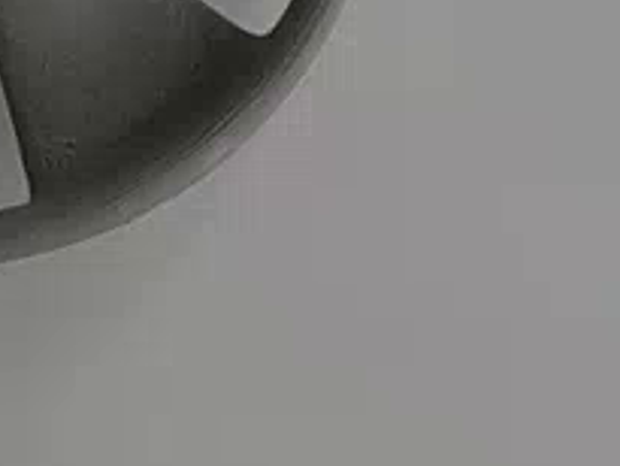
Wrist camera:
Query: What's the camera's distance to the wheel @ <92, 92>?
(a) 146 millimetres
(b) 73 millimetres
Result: a
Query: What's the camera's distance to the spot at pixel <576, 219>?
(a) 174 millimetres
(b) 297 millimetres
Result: b
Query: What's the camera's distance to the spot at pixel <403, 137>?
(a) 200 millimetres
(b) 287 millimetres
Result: b
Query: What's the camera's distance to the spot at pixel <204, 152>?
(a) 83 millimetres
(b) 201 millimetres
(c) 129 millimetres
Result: c
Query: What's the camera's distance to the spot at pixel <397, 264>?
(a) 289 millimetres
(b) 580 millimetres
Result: a
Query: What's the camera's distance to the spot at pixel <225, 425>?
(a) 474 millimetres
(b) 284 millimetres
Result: b
